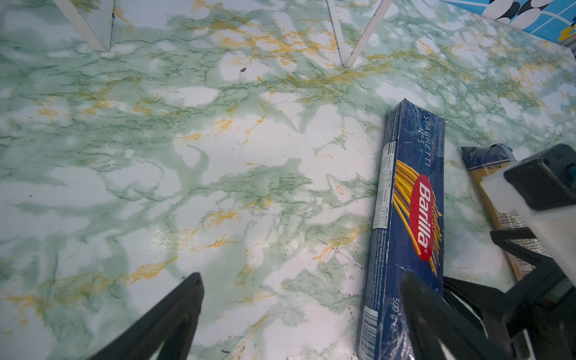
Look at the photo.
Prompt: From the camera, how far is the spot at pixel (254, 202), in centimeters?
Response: 20.5

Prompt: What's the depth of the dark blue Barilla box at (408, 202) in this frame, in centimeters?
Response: 20.8

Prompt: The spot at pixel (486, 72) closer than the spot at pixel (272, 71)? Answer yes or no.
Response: no

